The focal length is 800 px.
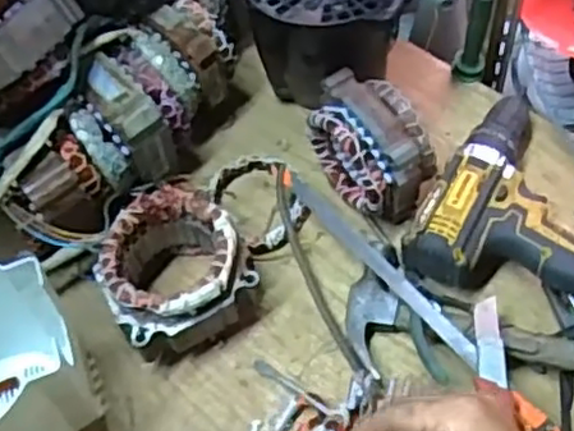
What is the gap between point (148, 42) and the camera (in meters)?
0.664

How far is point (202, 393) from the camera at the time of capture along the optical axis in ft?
2.056

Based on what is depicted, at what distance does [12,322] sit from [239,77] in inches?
11.51

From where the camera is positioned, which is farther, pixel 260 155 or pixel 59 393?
pixel 260 155

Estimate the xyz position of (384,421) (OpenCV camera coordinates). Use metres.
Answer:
(0.050, 0.106, 0.420)

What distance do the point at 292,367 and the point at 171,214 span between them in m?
0.151

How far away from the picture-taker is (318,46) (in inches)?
26.91

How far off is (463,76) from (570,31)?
11.0cm

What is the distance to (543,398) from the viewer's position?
60.5 cm

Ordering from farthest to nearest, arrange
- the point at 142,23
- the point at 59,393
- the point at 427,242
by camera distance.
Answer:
the point at 142,23
the point at 427,242
the point at 59,393

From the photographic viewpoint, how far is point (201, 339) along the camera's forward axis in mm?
620

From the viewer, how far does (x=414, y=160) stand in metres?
0.606

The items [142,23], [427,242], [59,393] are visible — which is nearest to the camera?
[59,393]

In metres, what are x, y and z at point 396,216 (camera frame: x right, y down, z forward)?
(0.092, 0.001, 0.669)

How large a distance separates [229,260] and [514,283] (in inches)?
9.24

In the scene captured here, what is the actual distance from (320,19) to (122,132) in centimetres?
17.7

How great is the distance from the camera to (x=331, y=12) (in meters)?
0.600

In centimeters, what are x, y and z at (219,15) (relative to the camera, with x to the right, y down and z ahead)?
(-5.9, -17.4, 69.5)

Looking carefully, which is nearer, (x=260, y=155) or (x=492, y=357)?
(x=492, y=357)

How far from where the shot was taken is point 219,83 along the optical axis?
2.299ft

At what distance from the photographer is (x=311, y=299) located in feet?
2.133

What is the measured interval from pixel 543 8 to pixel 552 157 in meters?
0.134

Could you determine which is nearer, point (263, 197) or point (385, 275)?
point (385, 275)
